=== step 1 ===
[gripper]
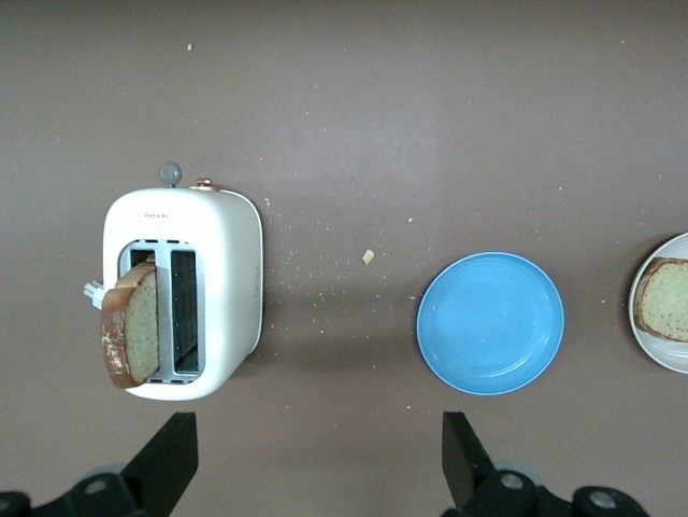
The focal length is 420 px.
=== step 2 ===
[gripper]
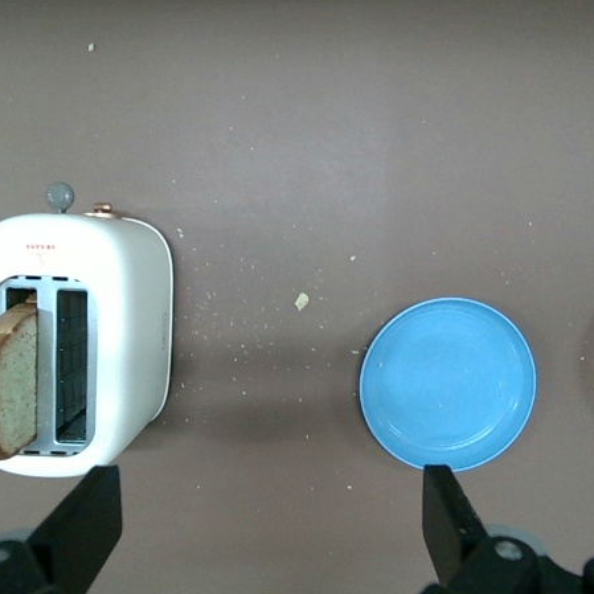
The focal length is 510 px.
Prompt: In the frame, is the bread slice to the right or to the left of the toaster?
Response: left

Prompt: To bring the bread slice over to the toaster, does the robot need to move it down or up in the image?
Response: up

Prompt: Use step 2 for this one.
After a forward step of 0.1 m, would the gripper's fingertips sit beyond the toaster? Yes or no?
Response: no

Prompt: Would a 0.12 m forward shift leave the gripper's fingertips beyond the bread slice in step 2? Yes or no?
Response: no

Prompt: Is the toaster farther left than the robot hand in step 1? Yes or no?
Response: yes

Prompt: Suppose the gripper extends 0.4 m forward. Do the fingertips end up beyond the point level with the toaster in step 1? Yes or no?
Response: yes

